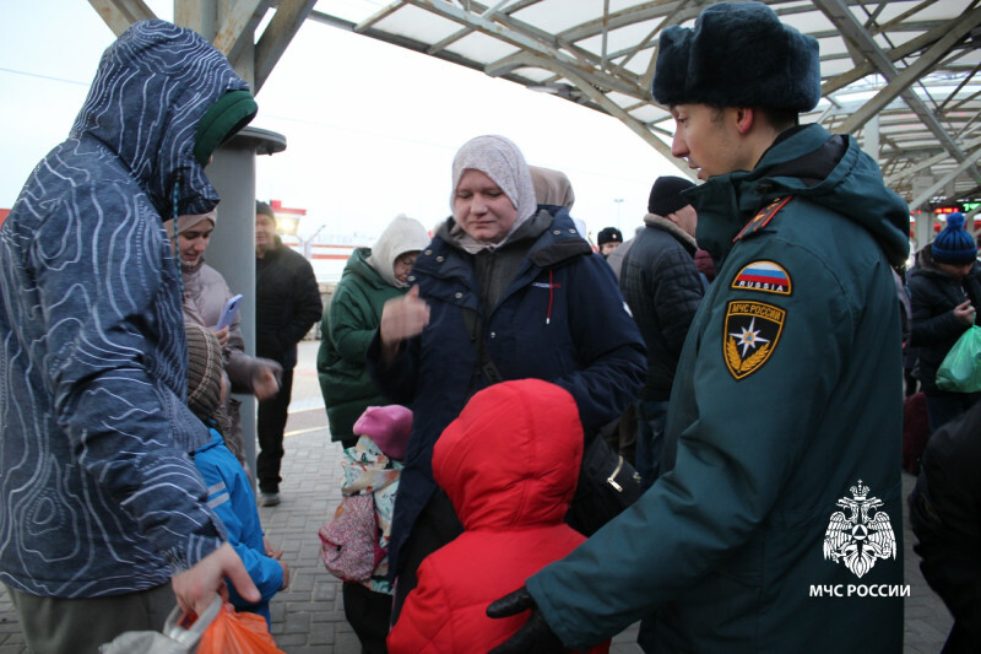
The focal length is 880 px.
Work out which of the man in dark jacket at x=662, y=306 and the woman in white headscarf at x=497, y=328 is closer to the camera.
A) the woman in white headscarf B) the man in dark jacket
A)

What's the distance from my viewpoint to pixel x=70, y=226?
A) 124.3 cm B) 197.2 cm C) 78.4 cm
A)

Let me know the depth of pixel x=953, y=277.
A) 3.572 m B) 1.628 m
A)

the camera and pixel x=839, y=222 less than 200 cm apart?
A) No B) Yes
B)

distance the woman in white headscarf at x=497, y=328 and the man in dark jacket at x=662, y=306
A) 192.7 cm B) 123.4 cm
B)

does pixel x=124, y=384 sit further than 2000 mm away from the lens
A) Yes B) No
B)

